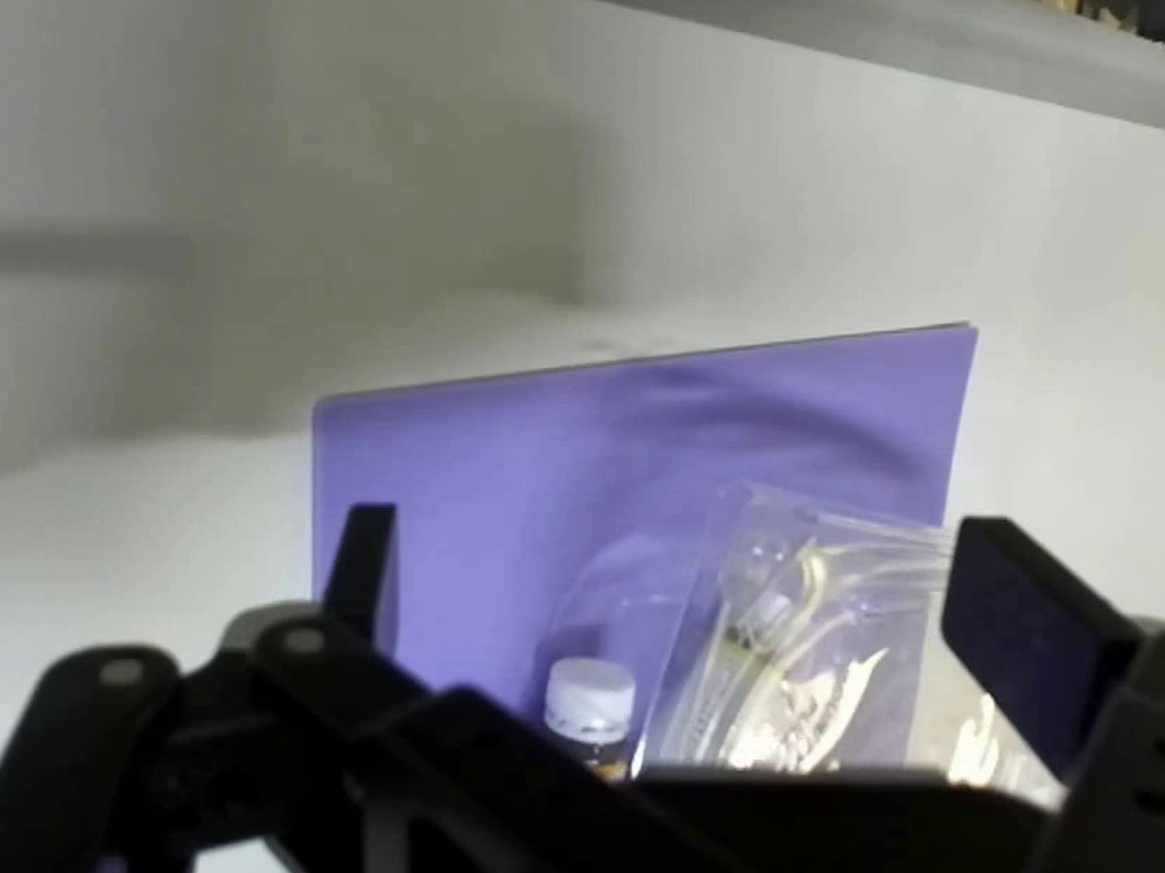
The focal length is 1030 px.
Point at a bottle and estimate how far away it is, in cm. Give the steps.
Location: (589, 698)
Edge pixels: (546, 713), (630, 722)
Size in the image = √((630 - 546)² + (722 - 713)²) = 84 px
Real size ≈ 2.2 cm
Depth = focal length · real size / size in the image = 1030 · 2.2 / 84 = 27.0 cm
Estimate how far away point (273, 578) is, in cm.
21.0
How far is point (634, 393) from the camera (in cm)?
26.5
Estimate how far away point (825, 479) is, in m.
0.33
